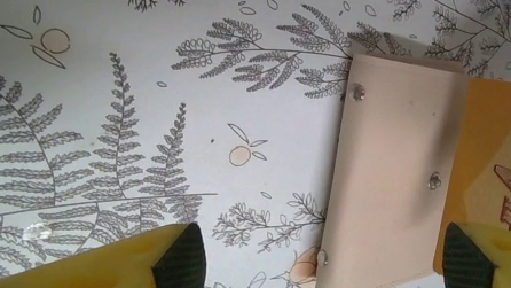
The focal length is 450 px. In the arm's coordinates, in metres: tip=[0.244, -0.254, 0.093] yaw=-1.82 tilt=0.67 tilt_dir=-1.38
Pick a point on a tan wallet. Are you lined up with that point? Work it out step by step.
Tan wallet: pixel (405, 102)
Spot straight below the gripper: (191, 146)
Gap right in the image ≈ 0.085 m
Gap up in the image ≈ 0.006 m
Image right, in the arm's axes = (cos(yaw), sin(yaw)) = (cos(-1.82), sin(-1.82)) = (-0.247, -0.969)
Image up, in the arm's axes = (-sin(yaw), cos(yaw)) = (0.969, -0.247)
Move = gap right · image right + gap up · image up = 0.085 · (-0.247, -0.969) + 0.006 · (0.969, -0.247) = (-0.015, -0.084) m
Target = tip + move = (0.244, -0.254) + (-0.015, -0.084) = (0.229, -0.338) m
Length of the move = √((-0.015)² + (-0.084)²) = 0.085 m
Lined up (within 0.02 m)? 0.085 ≥ 0.02, so no
